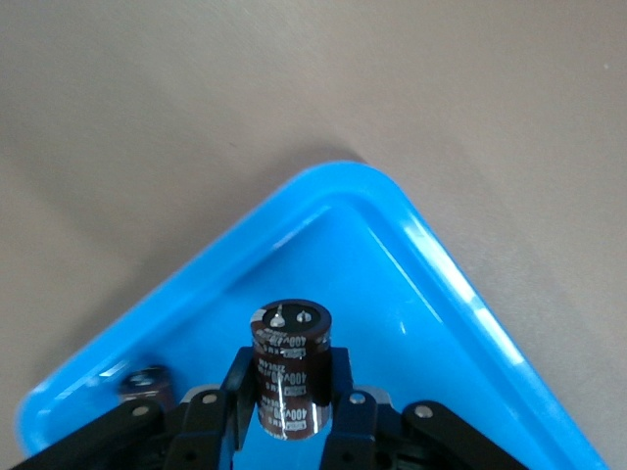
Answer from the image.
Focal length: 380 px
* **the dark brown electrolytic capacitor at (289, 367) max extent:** 2.0 inches
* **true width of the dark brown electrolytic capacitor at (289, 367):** 1.0 inches
